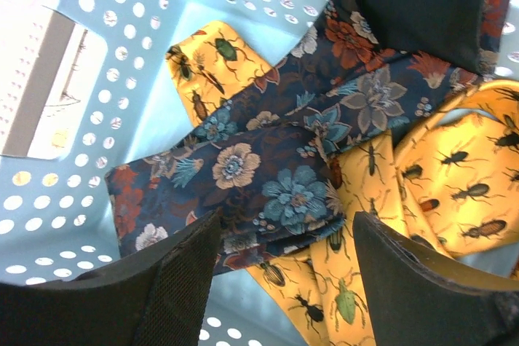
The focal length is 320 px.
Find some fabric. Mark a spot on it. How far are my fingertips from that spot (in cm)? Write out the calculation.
Where the fingertips would meet: at (287, 217), depth ≈ 14.9 cm
Fabric: at (214, 63), depth ≈ 19.8 cm
Ahead = object depth - fingertip depth = 19.8 - 14.9 = 4.9 cm
Right of the fingertips ≈ -4.6 cm
Down from the fingertips ≈ -9.1 cm
Total distance = √(ahead² + right² + down²) = √(4.9² + (-4.6)² + (-9.1)²) = 11.3 cm
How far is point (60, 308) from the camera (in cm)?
4.7
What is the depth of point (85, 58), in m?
0.179
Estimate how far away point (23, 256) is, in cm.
18.2
